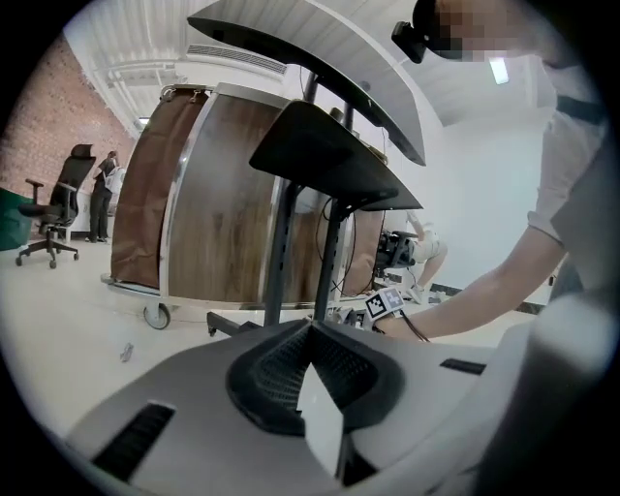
the shelf at (328,154) or the point at (414,234) in front - The shelf at (328,154).
the point at (312,263) or the point at (201,291) in front - The point at (201,291).
the point at (284,219) or the point at (294,257) in front - The point at (284,219).
the shelf at (328,154) / the point at (414,234) distance - 48.4 inches.
camera range to the point at (201,267) - 18.3 inches.
